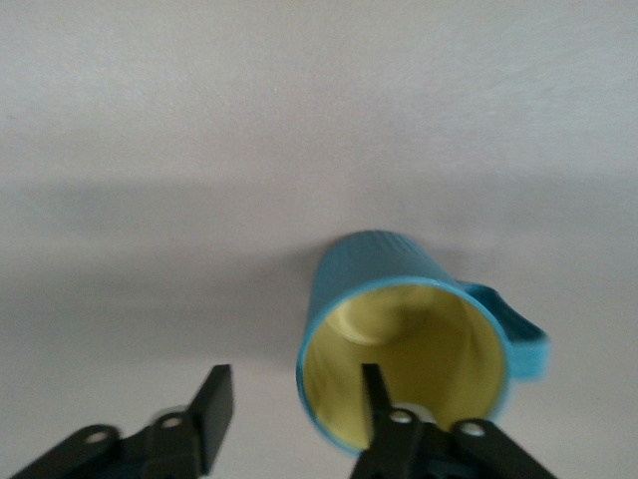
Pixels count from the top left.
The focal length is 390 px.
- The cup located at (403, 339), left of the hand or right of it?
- right
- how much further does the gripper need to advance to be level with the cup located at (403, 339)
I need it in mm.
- 83 mm
